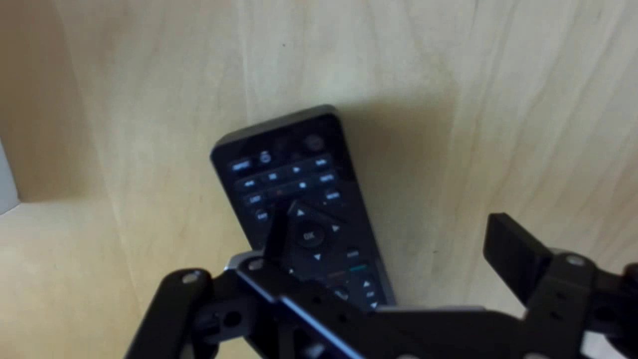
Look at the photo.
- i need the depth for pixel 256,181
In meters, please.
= 0.153
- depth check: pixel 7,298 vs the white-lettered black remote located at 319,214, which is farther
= pixel 7,298
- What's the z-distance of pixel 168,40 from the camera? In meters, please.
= 0.153
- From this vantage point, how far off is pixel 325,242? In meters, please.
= 0.165
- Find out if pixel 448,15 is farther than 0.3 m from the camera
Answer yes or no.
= No
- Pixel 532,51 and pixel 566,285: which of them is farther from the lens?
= pixel 532,51
